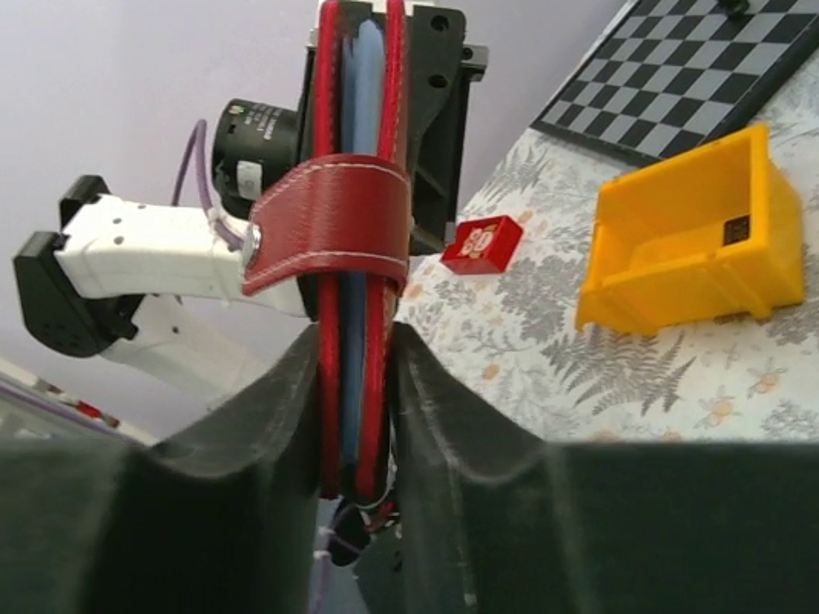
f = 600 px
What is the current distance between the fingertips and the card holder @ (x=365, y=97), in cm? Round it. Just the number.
6
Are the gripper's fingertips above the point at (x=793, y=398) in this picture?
yes
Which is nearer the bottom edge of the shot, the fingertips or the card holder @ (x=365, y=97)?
the fingertips
